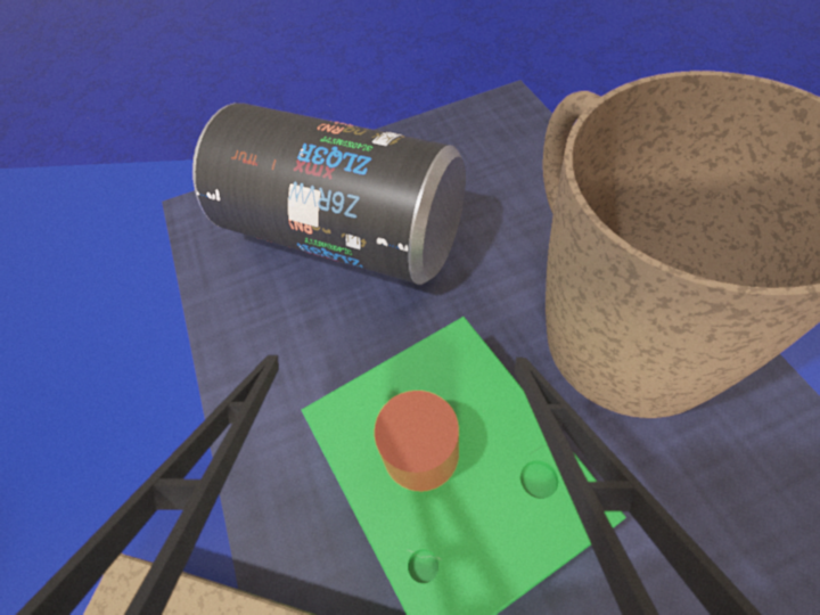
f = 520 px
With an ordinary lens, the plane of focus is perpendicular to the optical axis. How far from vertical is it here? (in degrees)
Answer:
around 57°
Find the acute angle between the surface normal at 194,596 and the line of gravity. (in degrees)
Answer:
around 0°
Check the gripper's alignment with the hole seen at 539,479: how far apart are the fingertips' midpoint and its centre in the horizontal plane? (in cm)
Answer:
around 4.7 centimetres
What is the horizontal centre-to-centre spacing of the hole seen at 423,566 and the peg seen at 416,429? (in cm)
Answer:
around 3.7 centimetres
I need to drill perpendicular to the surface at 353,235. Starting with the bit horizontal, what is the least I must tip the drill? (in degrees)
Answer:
around 20°
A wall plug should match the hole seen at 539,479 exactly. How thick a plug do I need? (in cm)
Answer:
around 1.3 centimetres
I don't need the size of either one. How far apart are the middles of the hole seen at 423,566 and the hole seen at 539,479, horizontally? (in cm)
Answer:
around 4.8 centimetres
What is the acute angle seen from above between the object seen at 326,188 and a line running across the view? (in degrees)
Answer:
around 22°
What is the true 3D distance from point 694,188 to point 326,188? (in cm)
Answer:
around 15.4 centimetres
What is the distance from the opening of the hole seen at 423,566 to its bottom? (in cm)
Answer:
around 0.4 centimetres
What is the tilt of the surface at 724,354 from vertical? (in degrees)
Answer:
around 3°
